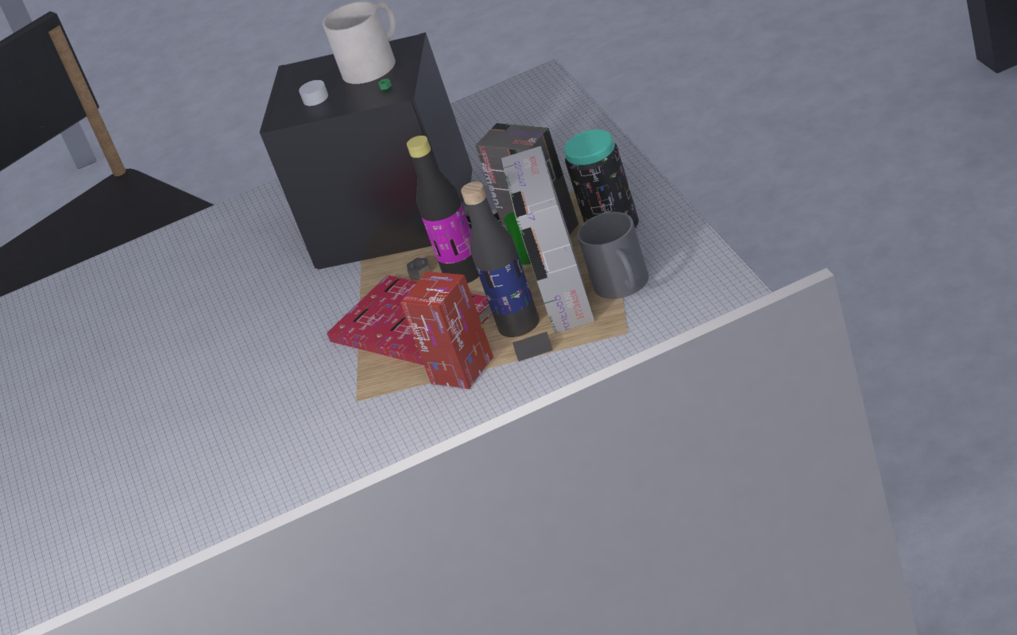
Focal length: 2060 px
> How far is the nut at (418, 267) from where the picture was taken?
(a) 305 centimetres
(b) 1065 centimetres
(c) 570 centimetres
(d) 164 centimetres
(a) 305 centimetres
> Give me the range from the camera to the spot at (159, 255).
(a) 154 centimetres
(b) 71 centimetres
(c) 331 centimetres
(c) 331 centimetres
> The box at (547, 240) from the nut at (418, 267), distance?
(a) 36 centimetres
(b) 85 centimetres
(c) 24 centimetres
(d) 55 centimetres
(a) 36 centimetres
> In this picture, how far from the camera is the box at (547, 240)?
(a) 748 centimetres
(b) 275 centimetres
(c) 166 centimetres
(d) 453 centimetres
(b) 275 centimetres
